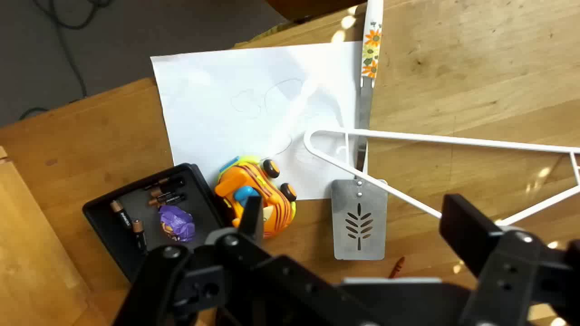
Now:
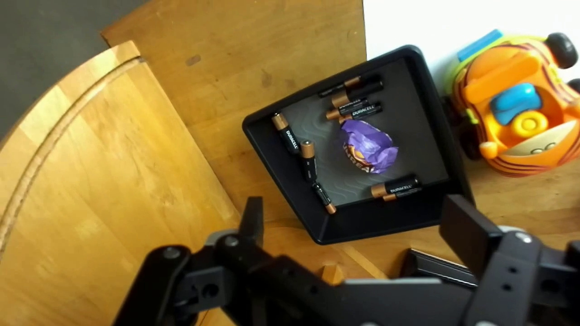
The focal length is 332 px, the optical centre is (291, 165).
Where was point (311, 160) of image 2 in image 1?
[140, 234]
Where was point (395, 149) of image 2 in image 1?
[192, 224]
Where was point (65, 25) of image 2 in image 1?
out of view
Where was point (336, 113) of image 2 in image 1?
[155, 201]
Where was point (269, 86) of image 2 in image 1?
[110, 181]
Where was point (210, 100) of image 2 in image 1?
[64, 190]
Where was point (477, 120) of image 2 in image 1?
[230, 205]
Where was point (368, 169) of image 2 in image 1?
[175, 238]
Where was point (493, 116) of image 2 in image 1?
[238, 203]
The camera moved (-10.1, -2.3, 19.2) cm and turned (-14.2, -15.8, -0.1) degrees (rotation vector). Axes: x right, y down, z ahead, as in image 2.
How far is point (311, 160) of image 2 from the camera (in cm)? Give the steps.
In image 1: (140, 234)
Lens distortion: small
Without the rotation = (140, 234) rotated by (14.2, 15.8, 0.1) degrees = (243, 148)
Parallax in x = 243 - 311 = -68 px
Pixels from centre = 243 - 291 = -48 px
Depth = (focal length × move right - pixels from centre × move ahead) / parallax = (332 × (-10.1) - (-48) × 19.2) / (-68) = (-3353.2 - (-921.6)) / (-68) = -2431.6 / (-68) = 35.8 cm
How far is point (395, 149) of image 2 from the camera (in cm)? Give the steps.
In image 1: (192, 224)
Lens distortion: small
Without the rotation = (192, 224) rotated by (14.2, 15.8, 0.1) degrees = (287, 140)
Parallax in x = 287 - 395 = -108 px
Pixels from centre = 287 - 291 = -4 px
Depth = (focal length × move right - pixels from centre × move ahead) / parallax = (332 × (-10.1) - (-4) × 19.2) / (-108) = (-3353.2 - (-76.8)) / (-108) = -3276.4 / (-108) = 30.3 cm
